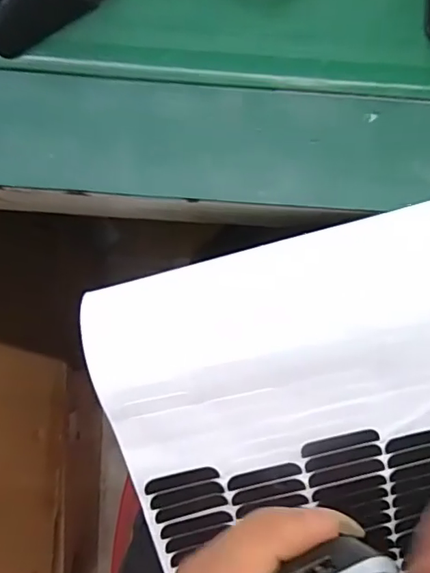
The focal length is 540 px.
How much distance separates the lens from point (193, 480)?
25.6cm

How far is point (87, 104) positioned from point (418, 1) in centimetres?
16.4

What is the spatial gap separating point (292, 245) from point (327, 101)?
2.76 inches

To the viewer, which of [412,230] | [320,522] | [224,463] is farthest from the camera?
[224,463]

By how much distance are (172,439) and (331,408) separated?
76 millimetres

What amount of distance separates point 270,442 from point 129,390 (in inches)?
2.80

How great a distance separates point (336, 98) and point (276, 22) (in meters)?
0.049

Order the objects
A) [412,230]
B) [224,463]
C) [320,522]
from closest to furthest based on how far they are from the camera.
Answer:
1. [320,522]
2. [412,230]
3. [224,463]

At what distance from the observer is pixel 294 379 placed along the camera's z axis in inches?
9.23

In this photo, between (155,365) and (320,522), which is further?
(155,365)

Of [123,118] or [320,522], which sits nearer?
[320,522]

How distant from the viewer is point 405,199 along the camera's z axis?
0.822 feet

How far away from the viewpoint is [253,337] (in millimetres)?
231

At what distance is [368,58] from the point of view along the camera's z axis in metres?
0.264

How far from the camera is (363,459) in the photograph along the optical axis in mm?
255

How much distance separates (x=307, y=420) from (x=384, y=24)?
0.191 m

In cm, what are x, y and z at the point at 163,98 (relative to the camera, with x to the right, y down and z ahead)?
(-2.2, -8.3, 24.9)

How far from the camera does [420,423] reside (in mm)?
249

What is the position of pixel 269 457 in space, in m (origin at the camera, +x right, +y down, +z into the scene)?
(0.027, 0.083, 0.253)

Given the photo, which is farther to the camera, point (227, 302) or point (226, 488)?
point (226, 488)

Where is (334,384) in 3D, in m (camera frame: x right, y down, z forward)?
(0.054, 0.044, 0.237)

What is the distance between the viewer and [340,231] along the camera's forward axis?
0.769 ft

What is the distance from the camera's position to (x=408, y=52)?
26.3 cm
